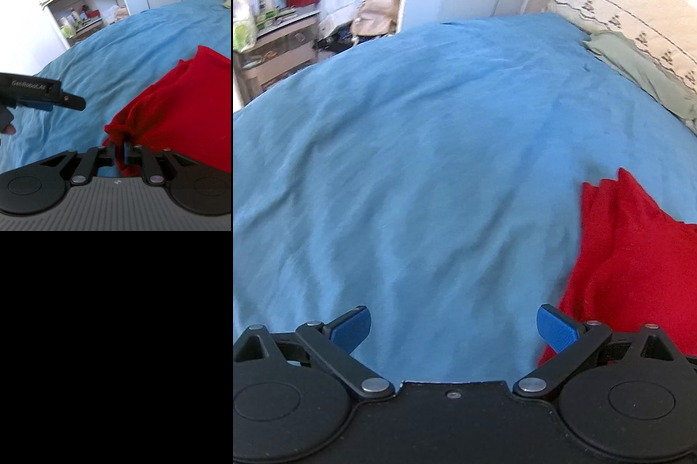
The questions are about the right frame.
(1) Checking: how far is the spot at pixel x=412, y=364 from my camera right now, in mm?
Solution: About 149 mm
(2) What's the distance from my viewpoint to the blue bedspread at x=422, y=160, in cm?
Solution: About 23.7 cm
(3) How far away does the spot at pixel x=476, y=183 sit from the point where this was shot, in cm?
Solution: About 24.2 cm
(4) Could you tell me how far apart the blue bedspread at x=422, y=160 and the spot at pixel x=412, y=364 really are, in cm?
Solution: About 17.4 cm
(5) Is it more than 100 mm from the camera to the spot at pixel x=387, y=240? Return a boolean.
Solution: True
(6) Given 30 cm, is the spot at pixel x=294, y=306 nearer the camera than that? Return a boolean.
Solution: True
